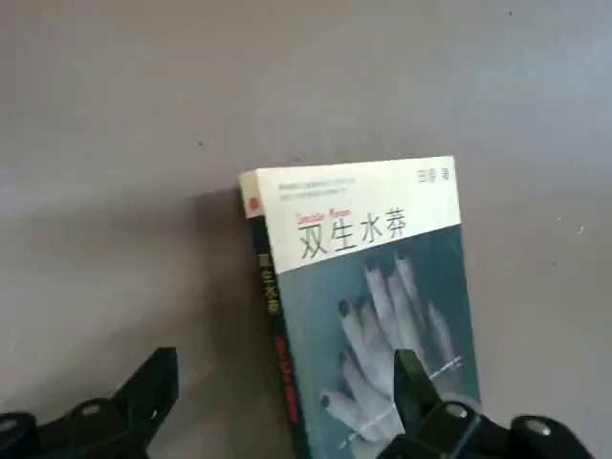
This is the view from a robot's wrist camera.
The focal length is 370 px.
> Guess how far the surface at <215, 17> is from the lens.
Around 20 cm
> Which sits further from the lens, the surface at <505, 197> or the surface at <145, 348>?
The surface at <505, 197>
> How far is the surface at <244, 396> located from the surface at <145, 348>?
Around 6 cm
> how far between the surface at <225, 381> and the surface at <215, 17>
Around 20 cm
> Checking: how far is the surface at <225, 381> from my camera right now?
Around 20 cm
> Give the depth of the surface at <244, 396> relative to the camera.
Around 21 cm
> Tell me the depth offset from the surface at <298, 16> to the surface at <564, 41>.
Around 14 cm
